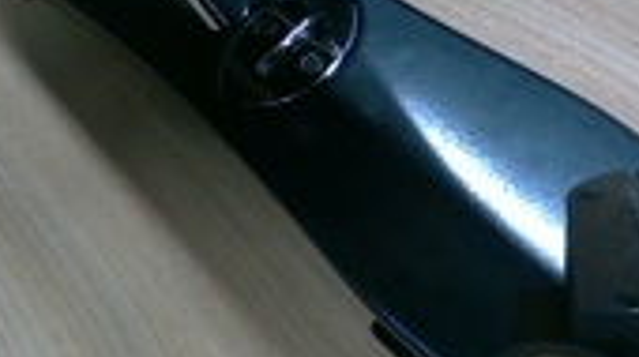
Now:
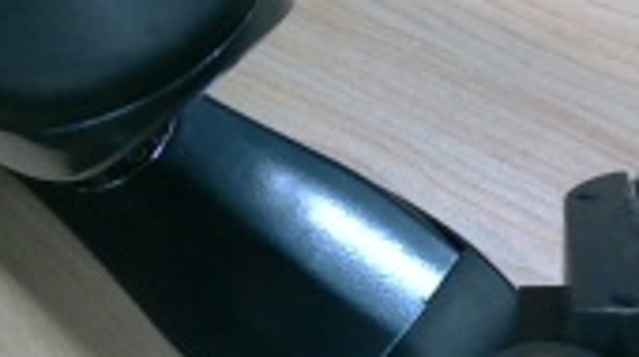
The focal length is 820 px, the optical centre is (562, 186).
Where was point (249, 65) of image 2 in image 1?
out of view
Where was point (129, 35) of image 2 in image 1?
moved
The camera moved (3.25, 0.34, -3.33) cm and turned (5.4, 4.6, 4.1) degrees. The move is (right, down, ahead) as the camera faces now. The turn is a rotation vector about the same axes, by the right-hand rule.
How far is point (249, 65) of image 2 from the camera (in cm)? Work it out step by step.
Match in image 1: out of view, so can't triangulate
Depth ≈ 20.6 cm
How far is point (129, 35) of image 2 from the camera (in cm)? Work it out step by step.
Match in image 1: it moved, so can't triangulate
Depth ≈ 6.8 cm
